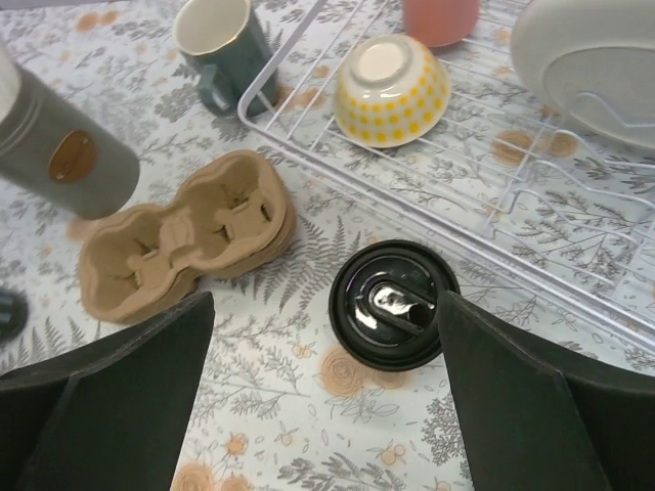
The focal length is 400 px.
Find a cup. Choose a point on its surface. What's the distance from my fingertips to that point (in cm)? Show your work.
Where the fingertips would meet: at (324, 301), depth ~ 14.9 cm
Cup: at (219, 36), depth ~ 37.6 cm
Ahead = object depth - fingertip depth = 37.6 - 14.9 = 22.7 cm
Right of the fingertips ~ -10.1 cm
Down from the fingertips ~ -22.1 cm
Straight-line distance = sqrt(ahead**2 + right**2 + down**2) = sqrt(22.7**2 + (-10.1)**2 + (-22.1)**2) = 33.3 cm
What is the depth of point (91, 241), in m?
0.395
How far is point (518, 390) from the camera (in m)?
0.086
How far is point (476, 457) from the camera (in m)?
0.111
